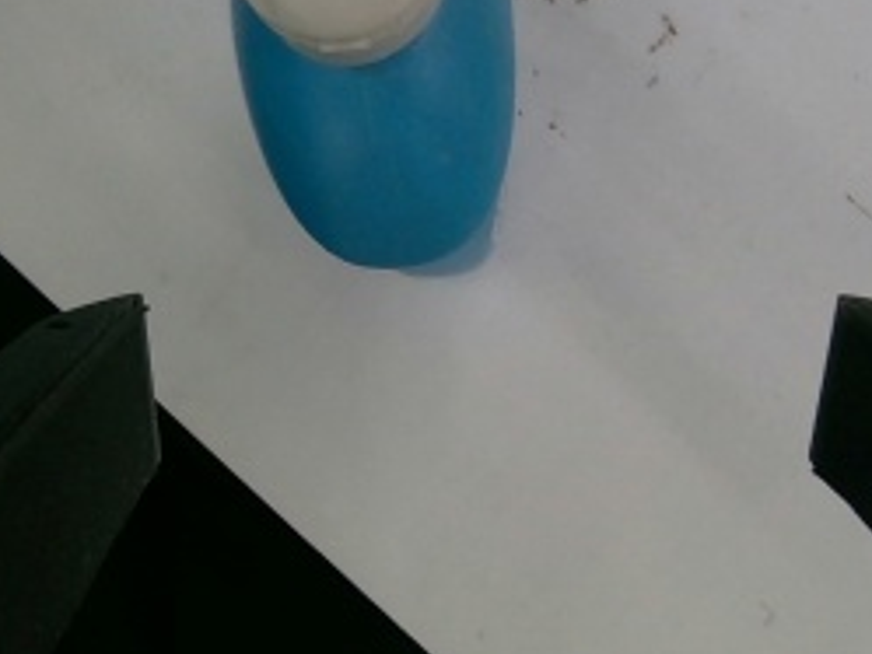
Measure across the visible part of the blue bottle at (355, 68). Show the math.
Actual span ≈ 5.0 cm
Opposite edges: (239, 68), (513, 68)
Apparent span = 513 − 239 = 274 px
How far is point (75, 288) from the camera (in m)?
0.317
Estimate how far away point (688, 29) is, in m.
0.288
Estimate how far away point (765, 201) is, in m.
0.285
